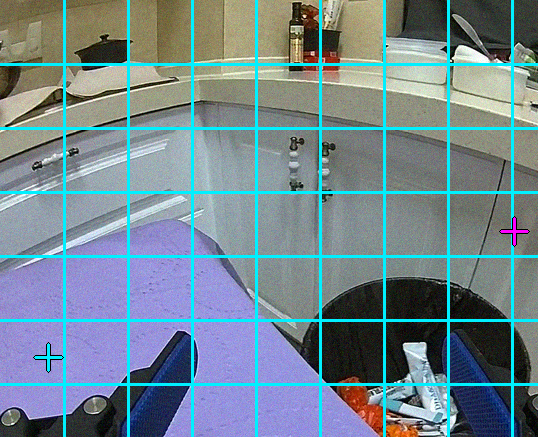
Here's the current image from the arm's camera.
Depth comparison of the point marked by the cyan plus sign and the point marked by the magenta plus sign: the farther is the point marked by the magenta plus sign.
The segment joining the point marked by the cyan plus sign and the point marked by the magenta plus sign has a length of 595 mm.
